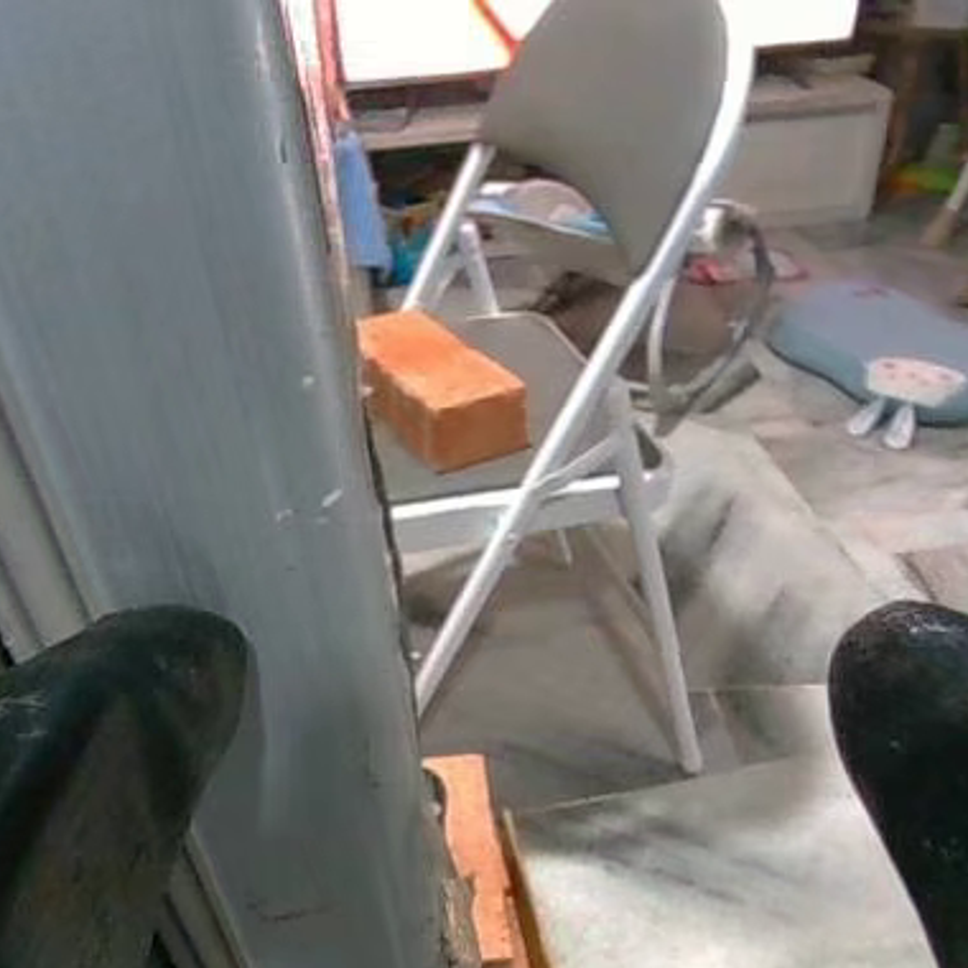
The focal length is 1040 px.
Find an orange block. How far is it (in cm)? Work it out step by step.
Pixel: (449, 401)
Edges: (403, 441), (468, 347)
Span in the image = sqrt((468 - 403)^2 + (441 - 347)^2) = 114 px
True span ≈ 10.3 cm
Distance = focal length * true span / span in the image = 1040 * 10.3 / 114 = 94.0 cm
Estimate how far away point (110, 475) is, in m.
0.095
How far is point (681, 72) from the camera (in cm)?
76.0
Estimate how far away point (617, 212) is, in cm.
81.4
